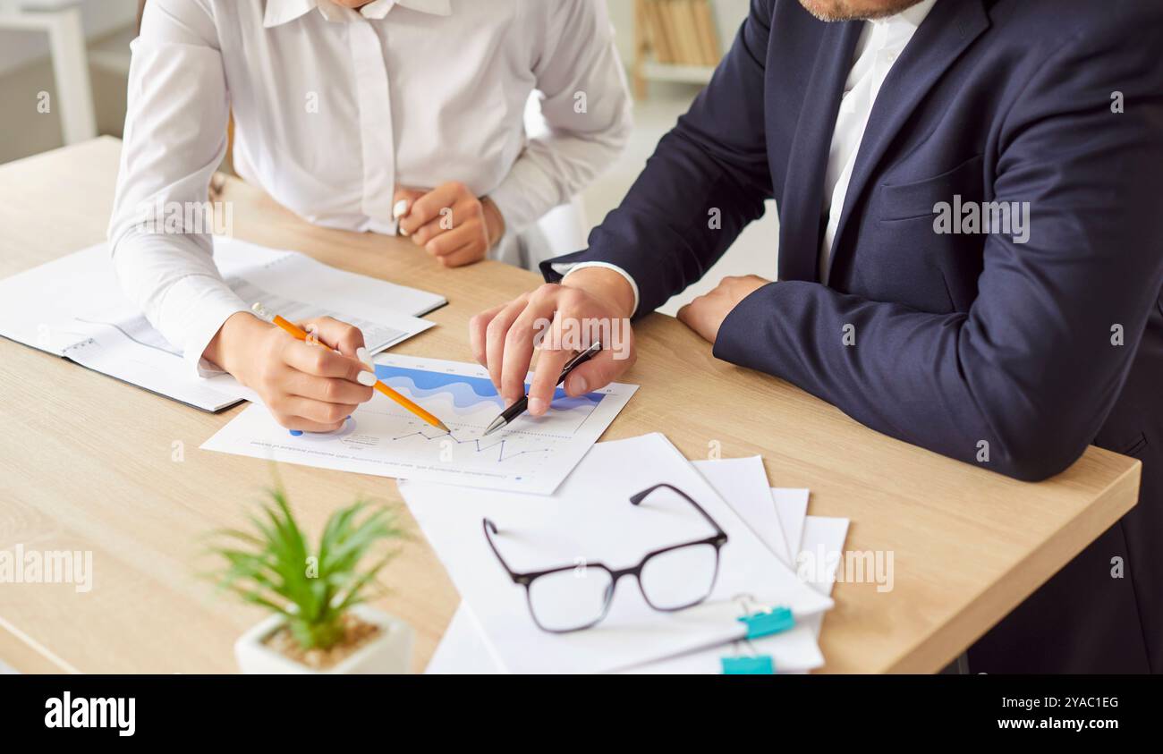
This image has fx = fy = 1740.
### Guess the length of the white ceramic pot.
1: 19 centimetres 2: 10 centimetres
2

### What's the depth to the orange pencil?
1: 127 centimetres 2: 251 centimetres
1

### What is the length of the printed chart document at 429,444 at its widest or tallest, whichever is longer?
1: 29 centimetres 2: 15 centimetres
1

